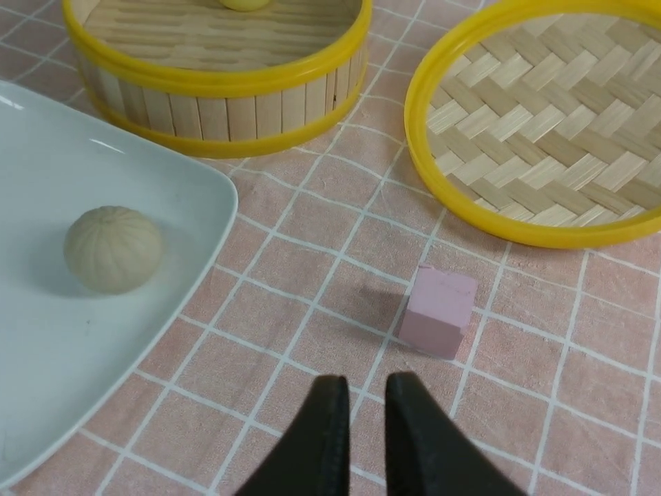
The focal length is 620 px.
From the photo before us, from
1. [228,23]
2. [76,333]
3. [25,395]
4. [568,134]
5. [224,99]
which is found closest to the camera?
[25,395]

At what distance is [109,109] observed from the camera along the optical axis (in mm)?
454

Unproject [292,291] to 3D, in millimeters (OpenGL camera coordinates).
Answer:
(-23, -27, -381)

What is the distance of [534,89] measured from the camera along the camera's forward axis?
1.573ft

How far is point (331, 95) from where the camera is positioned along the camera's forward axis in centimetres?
45.4

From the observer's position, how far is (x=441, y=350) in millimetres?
352

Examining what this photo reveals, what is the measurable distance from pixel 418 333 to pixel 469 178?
0.143 metres

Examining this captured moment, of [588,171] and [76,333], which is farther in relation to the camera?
[588,171]

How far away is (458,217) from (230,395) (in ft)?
0.633

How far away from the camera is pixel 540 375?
0.353 m

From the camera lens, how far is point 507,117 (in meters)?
0.473

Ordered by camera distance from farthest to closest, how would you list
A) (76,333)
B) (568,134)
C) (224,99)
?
(568,134), (224,99), (76,333)

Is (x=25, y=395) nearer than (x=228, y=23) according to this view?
Yes

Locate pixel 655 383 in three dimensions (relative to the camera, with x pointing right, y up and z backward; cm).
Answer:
(18.4, -7.7, -35.3)

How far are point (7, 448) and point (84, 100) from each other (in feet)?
0.903

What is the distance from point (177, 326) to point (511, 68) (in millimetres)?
323

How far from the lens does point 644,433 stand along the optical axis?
0.334 metres

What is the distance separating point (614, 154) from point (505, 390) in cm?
19.4

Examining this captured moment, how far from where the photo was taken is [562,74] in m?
0.479

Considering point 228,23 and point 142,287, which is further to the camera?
point 228,23

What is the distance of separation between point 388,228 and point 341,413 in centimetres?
32.3

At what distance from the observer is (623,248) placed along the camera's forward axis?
41.6 cm

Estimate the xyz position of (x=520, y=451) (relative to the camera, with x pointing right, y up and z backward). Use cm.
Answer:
(10.0, -10.7, -32.5)
